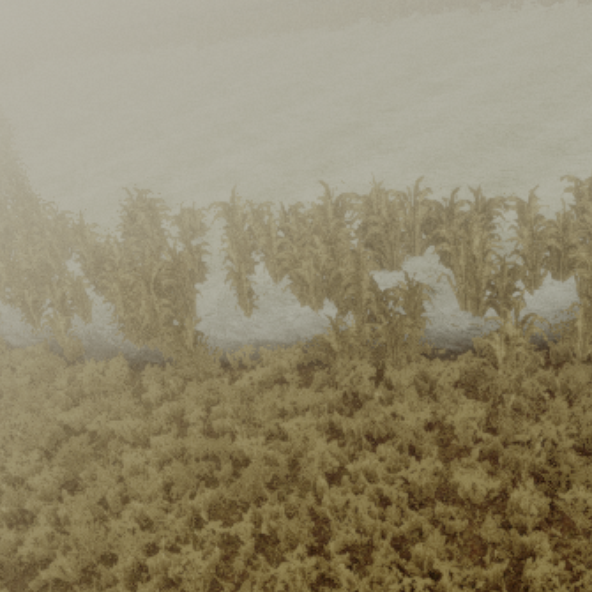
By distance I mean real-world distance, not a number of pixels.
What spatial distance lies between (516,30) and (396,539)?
85.4ft

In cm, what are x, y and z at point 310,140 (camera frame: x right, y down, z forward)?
(39, -577, 2122)

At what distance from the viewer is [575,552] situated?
24.2ft

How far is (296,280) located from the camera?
11.7 meters

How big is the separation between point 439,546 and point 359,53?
2732 cm

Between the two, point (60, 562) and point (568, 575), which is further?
point (60, 562)

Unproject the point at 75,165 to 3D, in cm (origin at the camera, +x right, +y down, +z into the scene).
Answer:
(-991, -584, 2393)

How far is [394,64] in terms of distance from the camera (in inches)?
1063

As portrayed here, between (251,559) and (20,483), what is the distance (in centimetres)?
398

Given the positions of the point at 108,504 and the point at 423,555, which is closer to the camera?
the point at 423,555

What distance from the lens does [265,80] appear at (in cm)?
2913

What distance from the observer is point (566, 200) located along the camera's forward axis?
14937 millimetres

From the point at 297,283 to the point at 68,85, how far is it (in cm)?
3345

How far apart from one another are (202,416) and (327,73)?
22668mm

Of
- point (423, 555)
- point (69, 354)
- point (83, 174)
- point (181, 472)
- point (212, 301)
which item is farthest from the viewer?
point (83, 174)

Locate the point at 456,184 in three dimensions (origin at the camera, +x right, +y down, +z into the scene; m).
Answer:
(4.31, -3.10, 16.56)

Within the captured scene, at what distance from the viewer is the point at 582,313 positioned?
921 centimetres

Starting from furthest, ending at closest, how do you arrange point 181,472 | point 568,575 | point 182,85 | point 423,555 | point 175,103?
point 182,85 > point 175,103 > point 181,472 > point 423,555 > point 568,575

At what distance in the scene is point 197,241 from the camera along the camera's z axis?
50.7 feet

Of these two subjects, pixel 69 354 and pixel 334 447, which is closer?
pixel 334 447

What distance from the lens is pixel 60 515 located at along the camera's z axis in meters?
8.23

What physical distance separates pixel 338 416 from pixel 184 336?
303 cm
